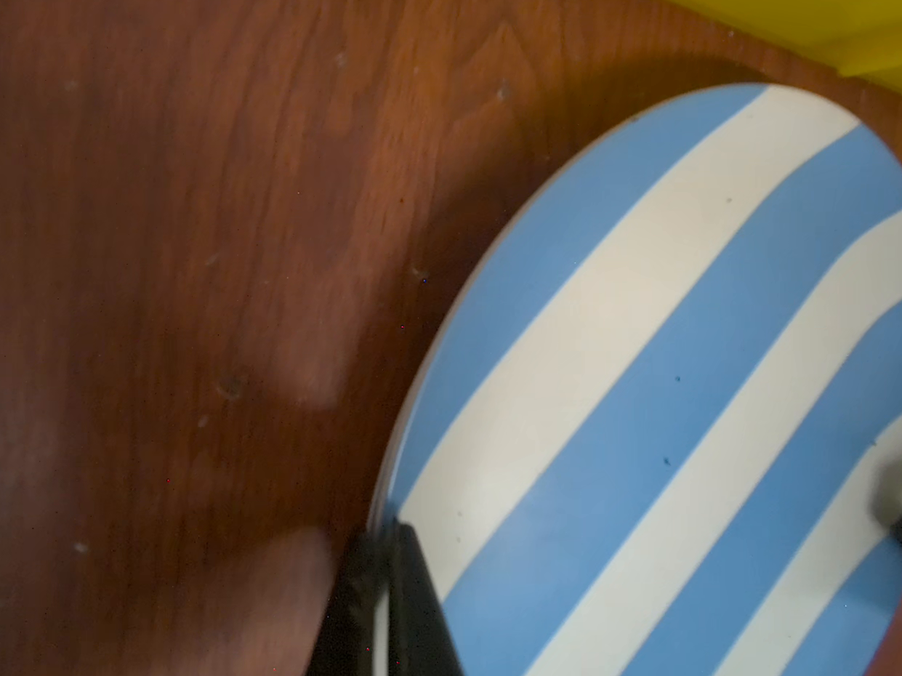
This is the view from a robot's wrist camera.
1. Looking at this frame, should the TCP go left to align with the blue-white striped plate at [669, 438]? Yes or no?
No.
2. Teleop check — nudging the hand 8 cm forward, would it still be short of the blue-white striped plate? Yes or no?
No.
